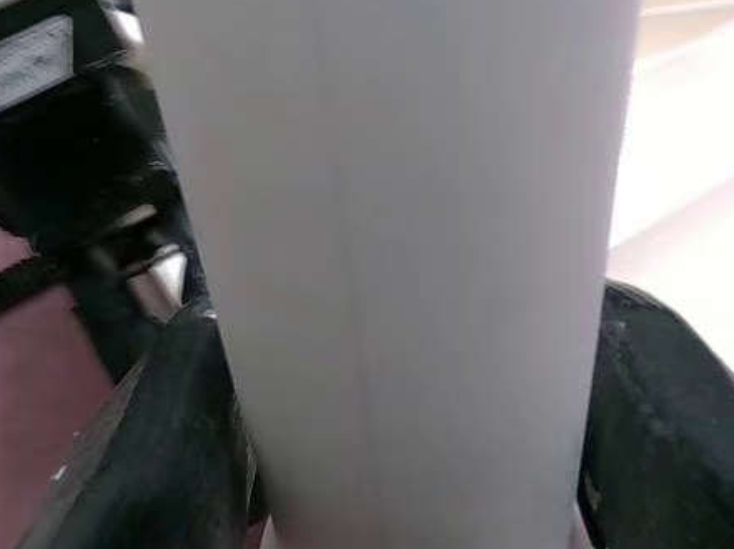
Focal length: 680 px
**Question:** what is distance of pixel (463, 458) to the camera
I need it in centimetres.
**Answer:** 6.2 centimetres.

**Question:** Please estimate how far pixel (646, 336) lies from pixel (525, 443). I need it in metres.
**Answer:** Best guess: 0.016 metres.

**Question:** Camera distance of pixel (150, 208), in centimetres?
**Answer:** That's 14.7 centimetres.

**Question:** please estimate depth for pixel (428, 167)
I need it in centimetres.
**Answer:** Depth: 5.1 centimetres.

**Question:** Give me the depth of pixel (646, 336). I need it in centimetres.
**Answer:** Approximately 6.7 centimetres.

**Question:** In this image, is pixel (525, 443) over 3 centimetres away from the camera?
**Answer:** yes

